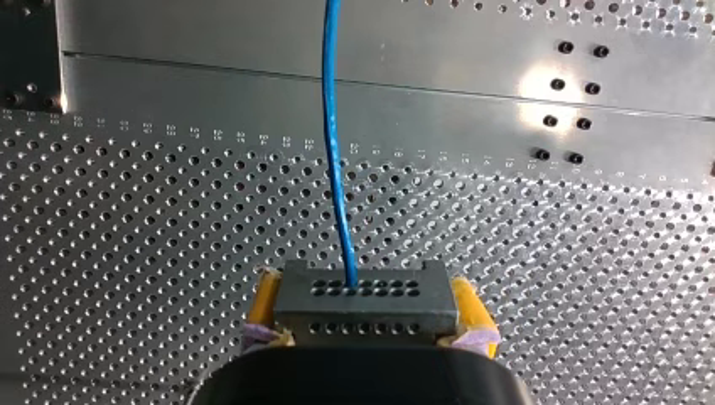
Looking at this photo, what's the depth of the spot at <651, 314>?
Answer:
approx. 0.50 m
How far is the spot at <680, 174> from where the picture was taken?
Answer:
approx. 0.46 m
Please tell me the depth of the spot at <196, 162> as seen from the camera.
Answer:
approx. 0.46 m
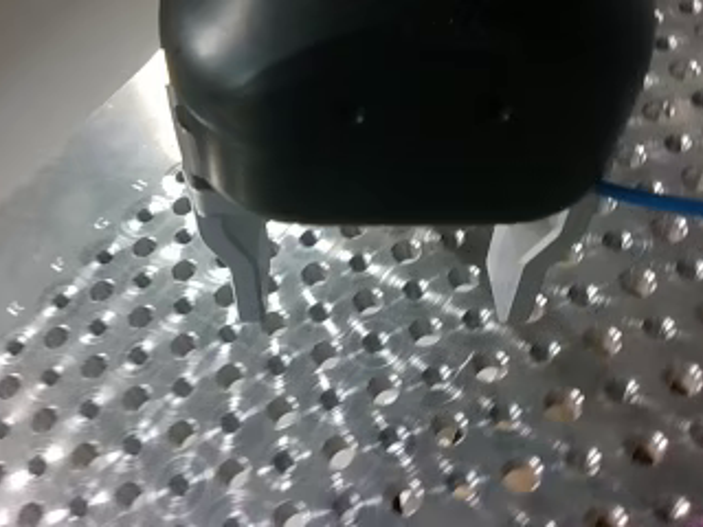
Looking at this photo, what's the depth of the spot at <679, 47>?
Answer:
approx. 0.23 m
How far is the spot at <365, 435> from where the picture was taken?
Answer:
approx. 0.17 m
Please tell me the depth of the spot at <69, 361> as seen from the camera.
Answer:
approx. 0.20 m
